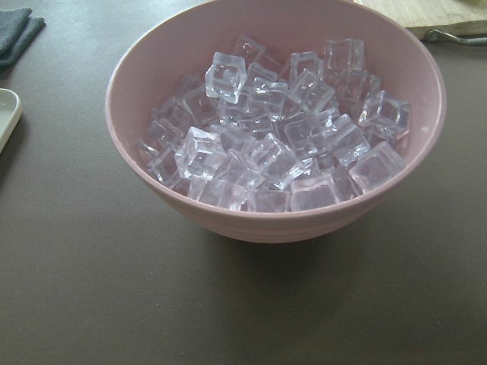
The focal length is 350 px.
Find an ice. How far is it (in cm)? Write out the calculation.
Pixel: (377, 166)
Opposite edges: (356, 182), (395, 153)
Size in the image = sqrt((395 - 356)^2 + (182 - 153)^2) = 49 px
Physical size: about 2.8 cm
Depth = focal length * physical size / size in the image = 350 * 2.8 / 49 = 20.0 cm
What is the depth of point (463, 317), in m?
0.221
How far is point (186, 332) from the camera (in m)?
0.227
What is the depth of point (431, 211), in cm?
26.4
